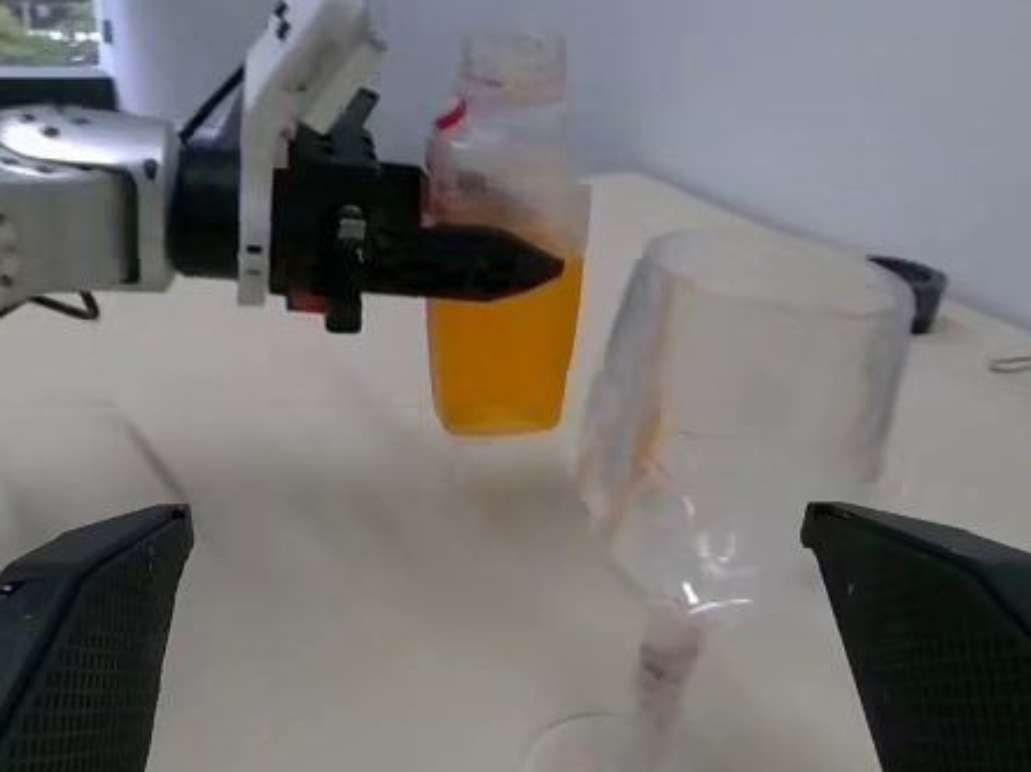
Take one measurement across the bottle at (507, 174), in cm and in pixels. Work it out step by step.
Actual size: about 16.6 cm
Edges: (507, 36), (507, 432)
Size in pixels = 432 - 36 = 396 px
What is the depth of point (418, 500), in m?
0.420
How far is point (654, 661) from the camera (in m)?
0.267
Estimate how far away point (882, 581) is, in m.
0.090
